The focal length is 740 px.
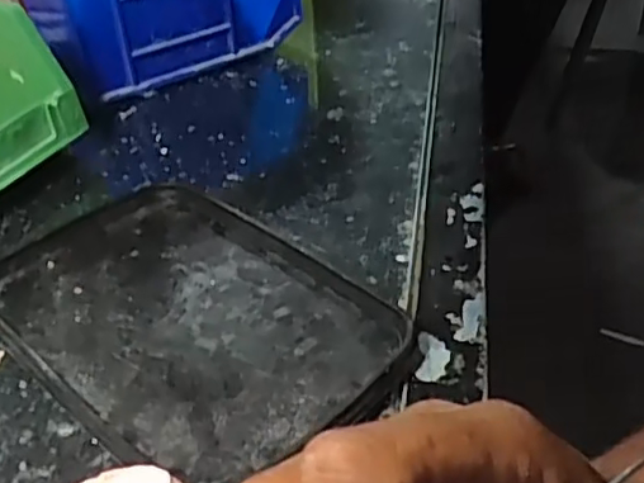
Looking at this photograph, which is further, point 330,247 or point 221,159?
point 221,159

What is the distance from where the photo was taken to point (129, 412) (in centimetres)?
28.5

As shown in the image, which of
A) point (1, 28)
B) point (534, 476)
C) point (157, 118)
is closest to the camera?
point (534, 476)

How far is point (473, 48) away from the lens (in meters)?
0.54

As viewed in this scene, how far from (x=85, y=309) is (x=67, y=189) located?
4.44 inches

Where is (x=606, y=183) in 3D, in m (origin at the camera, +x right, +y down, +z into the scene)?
(0.657, -0.134, 1.693)

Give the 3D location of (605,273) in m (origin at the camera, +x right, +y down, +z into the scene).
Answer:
(0.634, 0.071, 1.639)

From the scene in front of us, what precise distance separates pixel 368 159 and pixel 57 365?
20.3 cm

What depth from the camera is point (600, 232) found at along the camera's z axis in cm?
164.9

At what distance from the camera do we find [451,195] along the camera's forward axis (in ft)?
1.28

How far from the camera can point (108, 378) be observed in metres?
0.30

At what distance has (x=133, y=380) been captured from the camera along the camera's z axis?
0.30m

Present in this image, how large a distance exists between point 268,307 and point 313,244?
0.160 feet

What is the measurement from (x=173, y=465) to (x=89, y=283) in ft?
0.38

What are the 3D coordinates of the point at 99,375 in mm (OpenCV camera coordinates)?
(-89, 54, 302)

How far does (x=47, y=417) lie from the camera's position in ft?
0.95

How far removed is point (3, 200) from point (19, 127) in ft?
0.13

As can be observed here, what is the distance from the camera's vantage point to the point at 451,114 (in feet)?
1.50

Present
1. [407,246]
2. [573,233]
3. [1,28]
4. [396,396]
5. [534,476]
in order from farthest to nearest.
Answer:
[573,233], [1,28], [407,246], [396,396], [534,476]

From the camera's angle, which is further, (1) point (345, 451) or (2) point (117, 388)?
(2) point (117, 388)

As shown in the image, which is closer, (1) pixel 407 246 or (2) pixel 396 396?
(2) pixel 396 396

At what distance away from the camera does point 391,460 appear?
13.2cm

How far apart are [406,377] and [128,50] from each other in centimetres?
31.3
